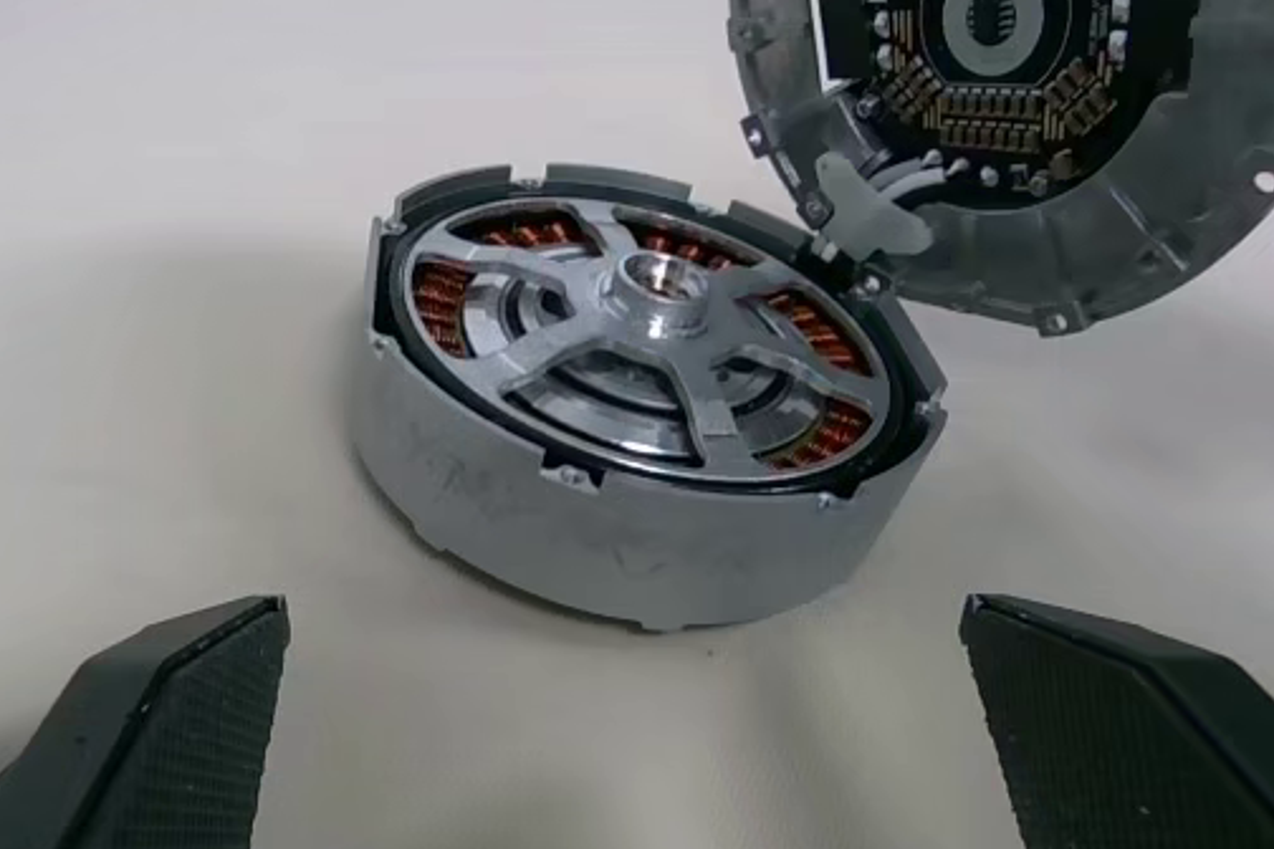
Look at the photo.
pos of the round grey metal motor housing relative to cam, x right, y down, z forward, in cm (-0.3, -1.6, 13.7)
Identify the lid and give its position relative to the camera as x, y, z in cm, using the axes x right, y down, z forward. (6.8, -5.8, 13.5)
